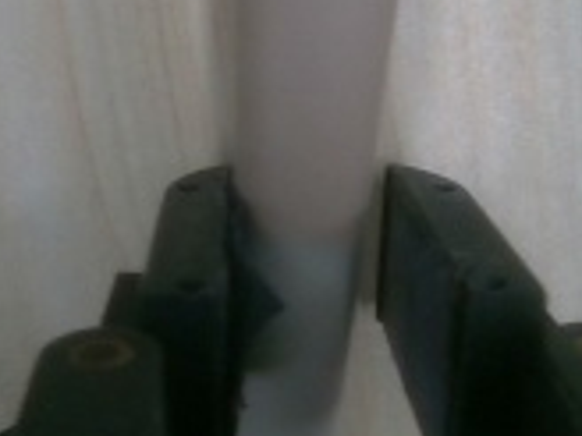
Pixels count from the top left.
[INFO] estimated depth of the shaft (cm): 8.4
[INFO] range to the spot at pixel 140,62 (cm): 11.3
